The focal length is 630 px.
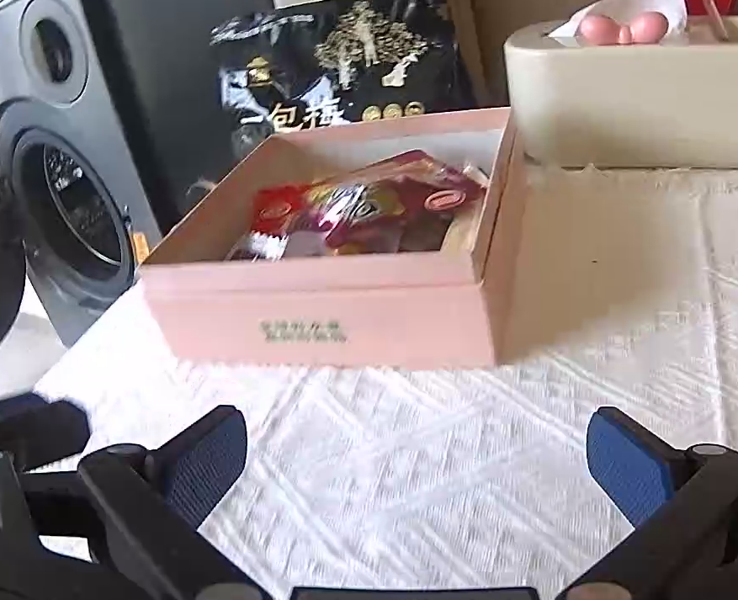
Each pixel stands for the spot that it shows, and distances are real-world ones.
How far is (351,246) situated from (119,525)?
0.884 ft

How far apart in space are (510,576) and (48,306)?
1.398 m

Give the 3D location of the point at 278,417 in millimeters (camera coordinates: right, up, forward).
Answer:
(-45, -59, 308)

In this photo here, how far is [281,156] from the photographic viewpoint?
477mm

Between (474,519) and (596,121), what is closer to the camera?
(474,519)

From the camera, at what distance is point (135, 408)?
34.1 cm

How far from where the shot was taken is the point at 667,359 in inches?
10.78

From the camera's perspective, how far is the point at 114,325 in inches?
16.66

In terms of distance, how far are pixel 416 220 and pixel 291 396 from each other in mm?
115

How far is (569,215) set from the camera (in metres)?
0.401

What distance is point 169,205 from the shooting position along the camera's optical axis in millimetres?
963

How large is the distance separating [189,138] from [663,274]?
0.705 m

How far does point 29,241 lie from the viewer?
1237 mm

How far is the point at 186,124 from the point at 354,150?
46.4 centimetres

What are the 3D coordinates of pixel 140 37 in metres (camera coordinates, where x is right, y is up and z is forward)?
(-0.326, 0.362, 0.782)

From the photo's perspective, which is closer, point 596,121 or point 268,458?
point 268,458

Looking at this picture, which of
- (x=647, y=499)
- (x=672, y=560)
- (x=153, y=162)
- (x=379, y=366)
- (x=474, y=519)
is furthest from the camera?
(x=153, y=162)

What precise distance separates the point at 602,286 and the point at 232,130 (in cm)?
39.0

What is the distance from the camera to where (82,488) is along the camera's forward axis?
0.081 m

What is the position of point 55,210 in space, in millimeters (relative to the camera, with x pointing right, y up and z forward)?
(-675, 182, 1211)

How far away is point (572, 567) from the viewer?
202 mm

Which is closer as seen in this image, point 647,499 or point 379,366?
point 647,499

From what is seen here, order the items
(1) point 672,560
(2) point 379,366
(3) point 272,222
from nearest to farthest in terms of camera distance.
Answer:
(1) point 672,560, (2) point 379,366, (3) point 272,222
